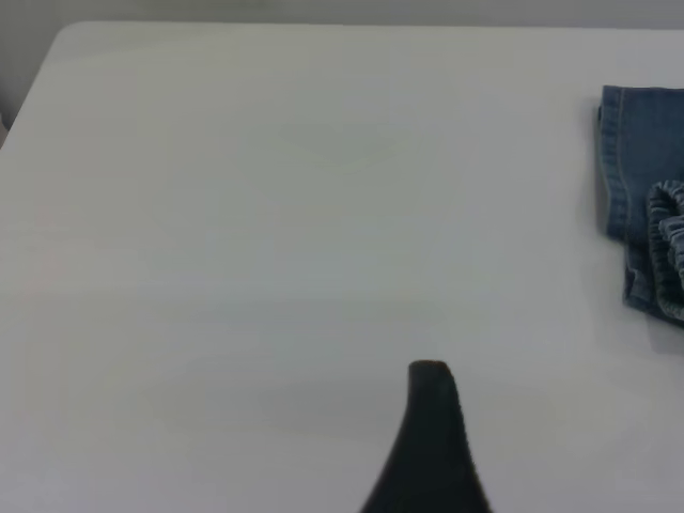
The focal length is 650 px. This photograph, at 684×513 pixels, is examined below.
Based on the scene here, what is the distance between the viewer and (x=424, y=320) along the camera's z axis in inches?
19.50

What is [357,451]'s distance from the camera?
436 millimetres

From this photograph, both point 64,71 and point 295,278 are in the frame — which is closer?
point 295,278

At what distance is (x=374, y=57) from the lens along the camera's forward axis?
68.5 centimetres

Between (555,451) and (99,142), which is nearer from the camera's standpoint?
(555,451)

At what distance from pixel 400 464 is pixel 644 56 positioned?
27.72 inches

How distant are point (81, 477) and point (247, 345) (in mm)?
137

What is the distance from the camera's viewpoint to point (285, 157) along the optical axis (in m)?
0.60

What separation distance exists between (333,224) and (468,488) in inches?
18.55

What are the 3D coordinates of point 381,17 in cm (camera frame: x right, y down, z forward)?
(3.7, -28.6, 76.0)

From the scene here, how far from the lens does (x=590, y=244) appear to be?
1.761 ft

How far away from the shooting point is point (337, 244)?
1.767ft

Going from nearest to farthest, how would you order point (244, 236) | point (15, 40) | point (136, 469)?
point (136, 469)
point (244, 236)
point (15, 40)

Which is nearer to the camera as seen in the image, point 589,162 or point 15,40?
point 589,162

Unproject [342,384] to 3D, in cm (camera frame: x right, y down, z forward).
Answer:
(-0.5, 8.5, 46.4)

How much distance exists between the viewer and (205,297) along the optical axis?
508mm

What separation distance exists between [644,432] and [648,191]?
0.21 meters

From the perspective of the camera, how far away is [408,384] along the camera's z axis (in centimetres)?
46.3

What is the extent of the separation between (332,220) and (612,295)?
9.04 inches

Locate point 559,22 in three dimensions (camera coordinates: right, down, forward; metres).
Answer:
(0.241, -0.278, 0.759)

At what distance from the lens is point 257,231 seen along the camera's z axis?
54.7cm

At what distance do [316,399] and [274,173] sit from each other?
8.77 inches

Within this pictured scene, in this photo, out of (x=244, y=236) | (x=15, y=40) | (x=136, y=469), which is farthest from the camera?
(x=15, y=40)
